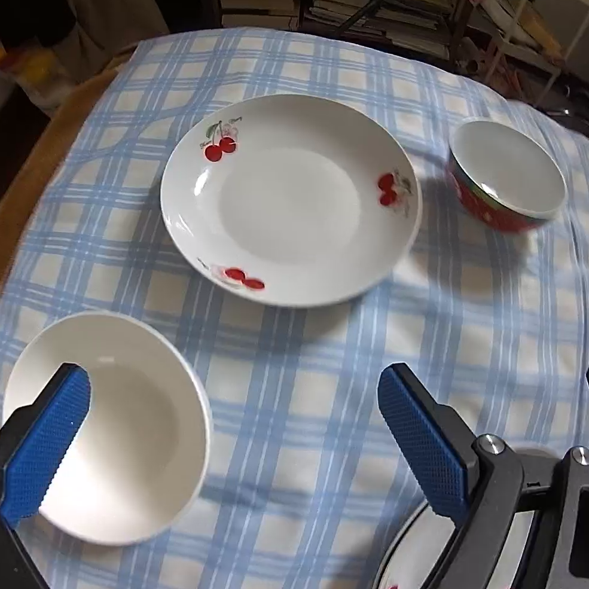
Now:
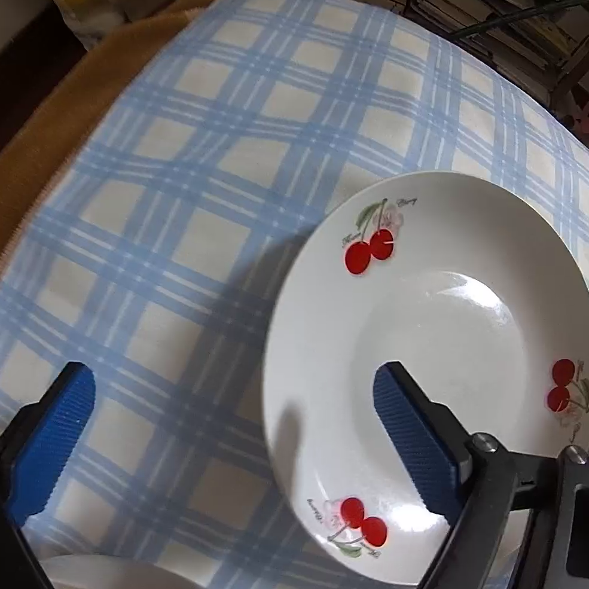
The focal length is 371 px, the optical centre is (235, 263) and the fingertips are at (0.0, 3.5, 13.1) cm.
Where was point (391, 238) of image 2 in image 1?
[233, 141]
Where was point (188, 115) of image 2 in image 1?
[123, 122]
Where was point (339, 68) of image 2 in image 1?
[205, 72]
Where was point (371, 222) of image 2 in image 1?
[215, 134]
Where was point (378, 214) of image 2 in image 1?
[219, 130]
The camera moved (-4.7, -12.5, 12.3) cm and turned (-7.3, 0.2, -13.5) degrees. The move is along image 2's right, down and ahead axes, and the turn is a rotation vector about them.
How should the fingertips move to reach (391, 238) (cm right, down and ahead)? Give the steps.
Same point in image 1: (233, 141)
Lens distortion: small
Without the rotation = (233, 141) rotated by (7.3, -0.2, 13.5) degrees = (267, 89)
Parallax in y = 89 - 238 = -149 px
Pixels from centre = 89 - 263 = -174 px
Depth = (focal length * move down - pixels from centre * move ahead) / parallax = (371 * (-12.5) - (-174) * 12.3) / (-149) = (-4637.5 - (-2140.2)) / (-149) = -2497.3 / (-149) = 16.8 cm
Right of the camera: about 7.6 cm
Down from the camera: about -1.2 cm
From the fingertips = (right, down, depth) - fingertips = (7.6, -1.2, 16.8) - (0.0, 3.5, 13.1) = (7.6, -4.7, 3.7) cm
Between the fingers? no
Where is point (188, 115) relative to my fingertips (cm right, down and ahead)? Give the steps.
Same point in image 1: (123, 122)
Lens distortion: too large to triangulate
Depth by eye: about 20.0 cm
Right of the camera: about -2.7 cm
Down from the camera: about -8.5 cm
From the fingertips = (right, down, depth) - fingertips = (-2.7, -8.5, 20.0) - (0.0, 3.5, 13.1) = (-2.7, -12.0, 6.9) cm
Between the fingers? no
